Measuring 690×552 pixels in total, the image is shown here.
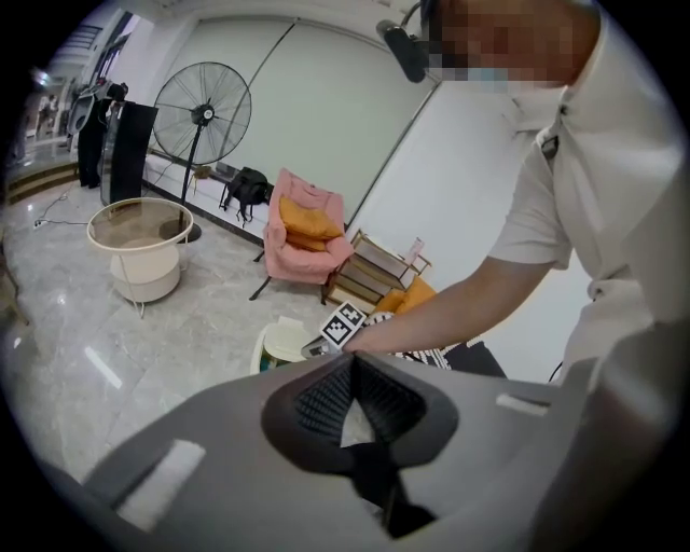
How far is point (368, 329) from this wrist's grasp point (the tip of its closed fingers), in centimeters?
27.2

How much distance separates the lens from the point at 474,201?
4.441ft

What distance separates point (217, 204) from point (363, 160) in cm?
163.7

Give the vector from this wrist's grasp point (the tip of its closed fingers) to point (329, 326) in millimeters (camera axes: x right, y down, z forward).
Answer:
(-47, 67, 250)

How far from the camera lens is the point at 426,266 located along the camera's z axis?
1.452 m

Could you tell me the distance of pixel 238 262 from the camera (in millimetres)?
1320

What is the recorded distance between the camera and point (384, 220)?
1.503 metres

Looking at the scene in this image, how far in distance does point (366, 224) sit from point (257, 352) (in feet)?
4.520

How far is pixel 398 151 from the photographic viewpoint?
1.254m

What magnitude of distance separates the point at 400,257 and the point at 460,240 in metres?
0.740

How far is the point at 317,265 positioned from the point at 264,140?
1.512 m

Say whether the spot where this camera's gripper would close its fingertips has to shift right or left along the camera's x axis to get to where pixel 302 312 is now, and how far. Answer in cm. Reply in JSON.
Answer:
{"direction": "left", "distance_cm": 36.4}

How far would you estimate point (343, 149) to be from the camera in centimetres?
139.2

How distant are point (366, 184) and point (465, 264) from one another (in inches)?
55.18

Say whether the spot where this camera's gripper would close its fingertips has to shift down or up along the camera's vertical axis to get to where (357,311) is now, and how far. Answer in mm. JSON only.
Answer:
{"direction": "down", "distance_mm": 42}

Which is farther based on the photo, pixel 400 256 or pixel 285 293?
pixel 400 256

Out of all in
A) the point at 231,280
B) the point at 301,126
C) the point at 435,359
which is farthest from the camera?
the point at 301,126

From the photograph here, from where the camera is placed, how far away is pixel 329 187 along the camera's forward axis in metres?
1.565

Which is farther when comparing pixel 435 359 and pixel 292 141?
pixel 292 141

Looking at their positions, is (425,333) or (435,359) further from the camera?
(435,359)

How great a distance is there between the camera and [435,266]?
5.467 feet

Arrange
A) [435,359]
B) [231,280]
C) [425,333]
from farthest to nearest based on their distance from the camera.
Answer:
[231,280] > [435,359] > [425,333]

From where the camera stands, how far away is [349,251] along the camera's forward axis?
3.924 ft

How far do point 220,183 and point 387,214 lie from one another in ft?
6.254

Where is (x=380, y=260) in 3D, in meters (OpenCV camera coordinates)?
(0.358, -0.141, 1.706)

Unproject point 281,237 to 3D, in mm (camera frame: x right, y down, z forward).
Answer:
(-388, -217, 930)

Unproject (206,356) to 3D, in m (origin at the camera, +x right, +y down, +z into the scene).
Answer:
(-0.726, 0.431, 0.636)
